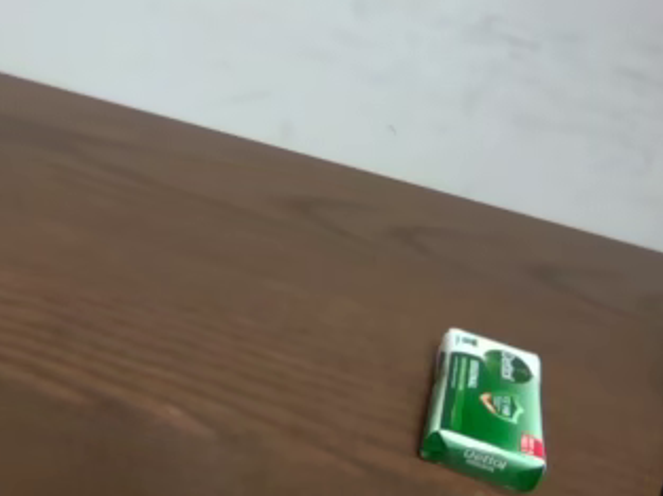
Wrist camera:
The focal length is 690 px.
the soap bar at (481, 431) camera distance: 33.1 cm
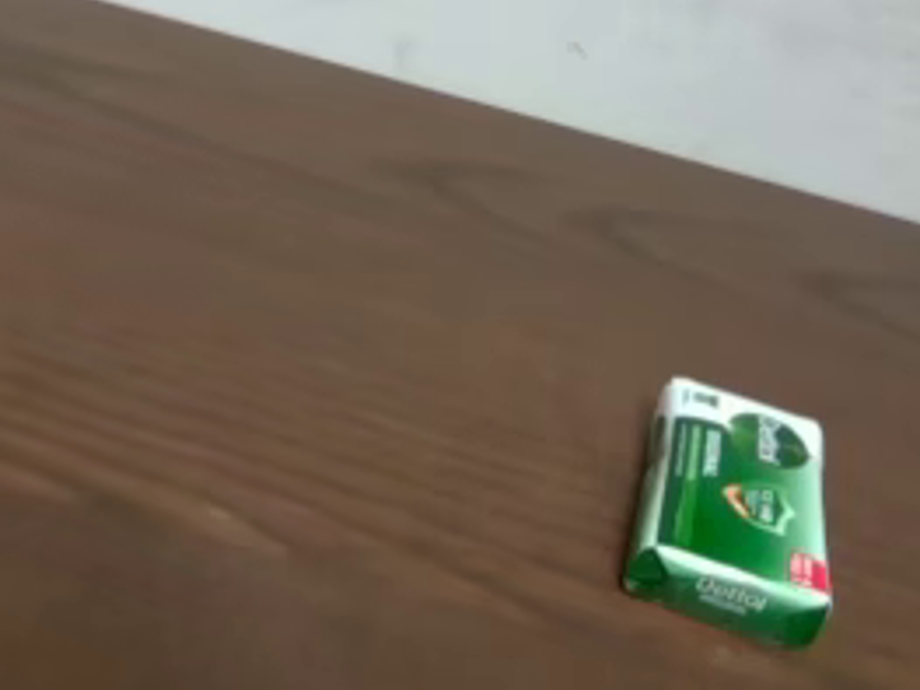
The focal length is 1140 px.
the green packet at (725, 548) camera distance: 33.1 cm
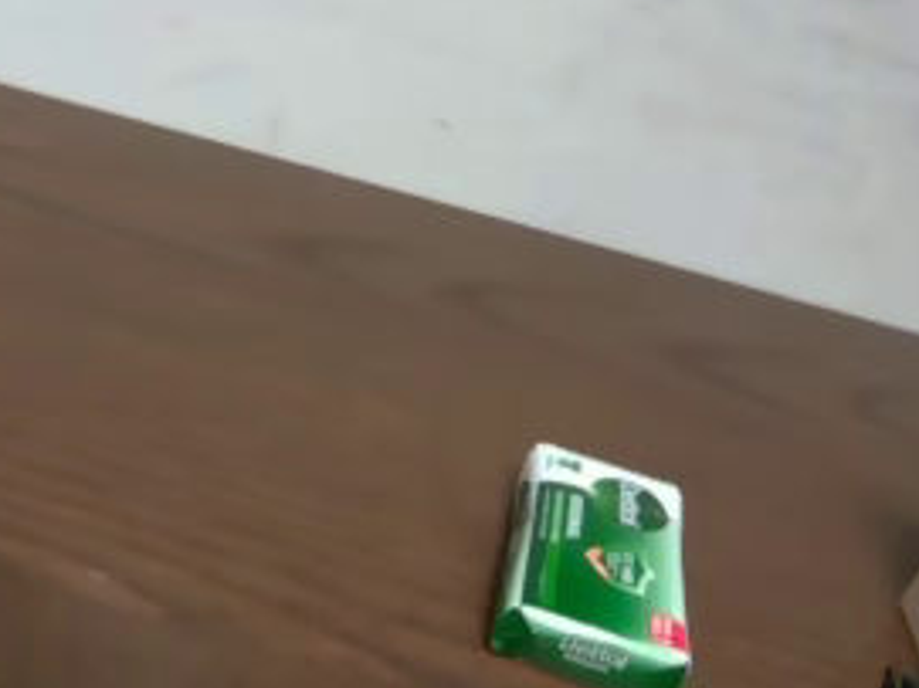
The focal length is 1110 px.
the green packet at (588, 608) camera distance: 33.1 cm
